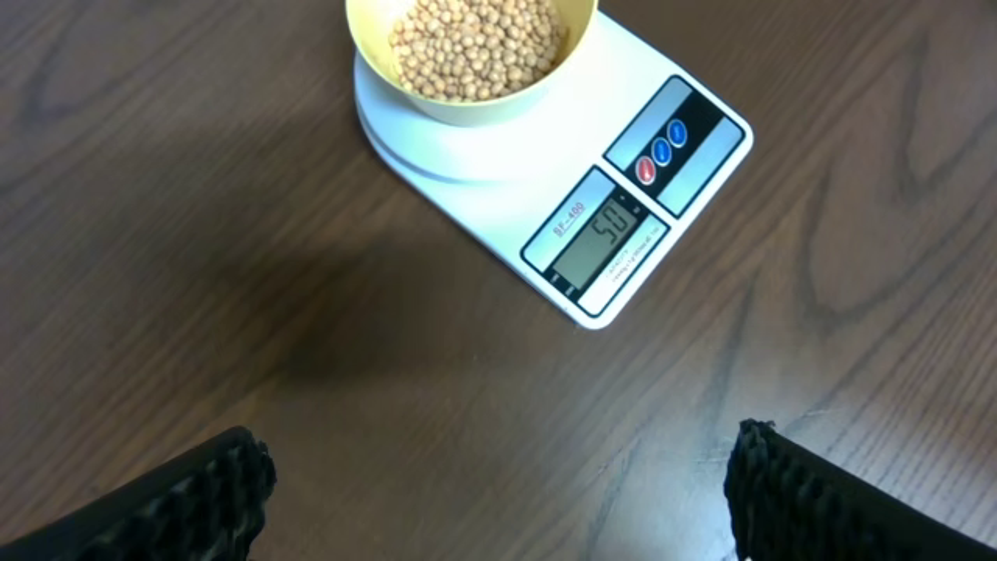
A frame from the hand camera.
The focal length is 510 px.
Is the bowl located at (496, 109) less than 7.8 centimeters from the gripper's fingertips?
no

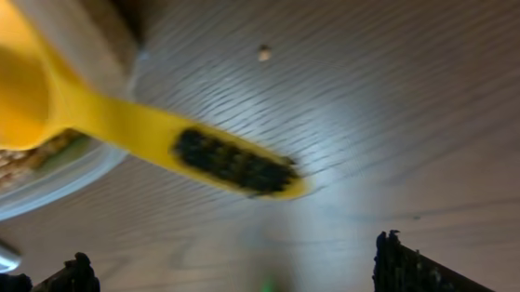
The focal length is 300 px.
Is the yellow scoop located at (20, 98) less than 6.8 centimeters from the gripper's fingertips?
no

